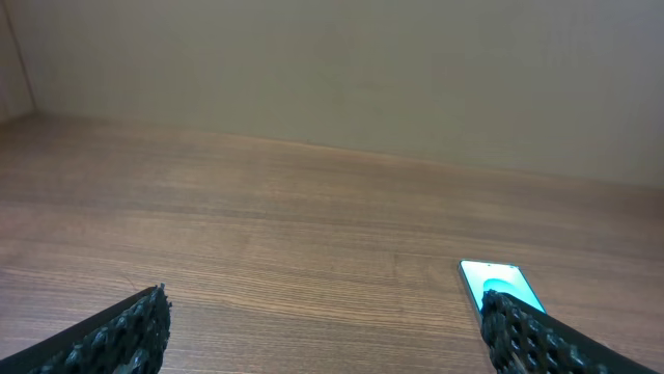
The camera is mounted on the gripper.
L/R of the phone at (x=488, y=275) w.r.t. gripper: right
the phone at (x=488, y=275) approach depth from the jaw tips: 0.215 meters
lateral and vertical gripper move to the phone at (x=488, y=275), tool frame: 0.169 meters right; 0.173 meters down
